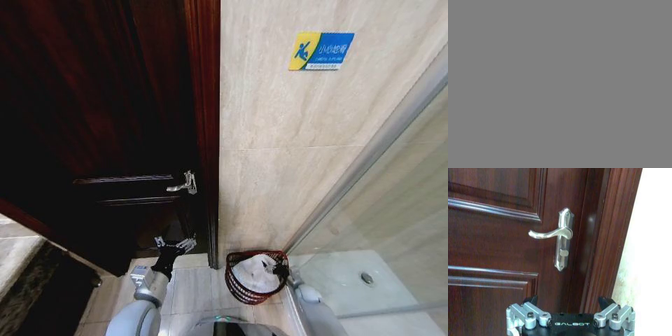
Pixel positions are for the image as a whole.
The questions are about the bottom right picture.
1. How far away does the silver lever handle at (552, 233) sit from the point where this was shot? Answer in a sentence.
In this image, the depth of the silver lever handle at (552, 233) is roughly 371 millimeters.
2. What's the camera's distance to the spot at pixel (555, 207)? Answer in a sentence.
The depth of the spot at pixel (555, 207) is 404 millimeters.
3. Estimate depth: the spot at pixel (600, 325). Answer in a sentence.
From where the picture was taken, the spot at pixel (600, 325) is about 132 millimeters away.
4. Work out how far the spot at pixel (583, 223) is from the silver lever handle at (552, 233). Answer in a sentence.
The actual distance between the spot at pixel (583, 223) and the silver lever handle at (552, 233) is close to 104 millimeters.
5. Find which of the spot at pixel (583, 223) and the spot at pixel (604, 170) lies farther from the camera. Answer in a sentence.
In terms of distance to the camera, between the spot at pixel (583, 223) and the spot at pixel (604, 170) the larger belongs to the spot at pixel (583, 223).
